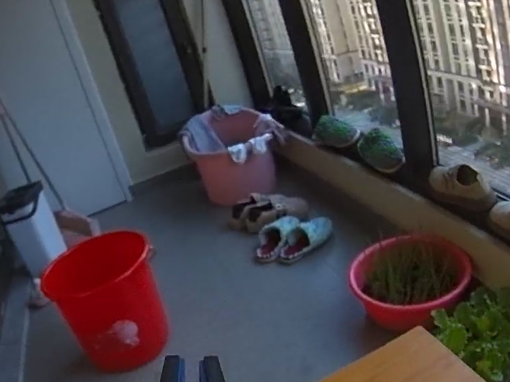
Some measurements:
Operator: which way should the red bucket at [107, 301] move sideways to be horizontally centered in the image? one word please.
Robot: Right.
Operator: Is the red bucket at [107, 301] too wide to go between the gripper's fingers at their full opening of 0.2 m? Answer yes or no.
Robot: Yes.
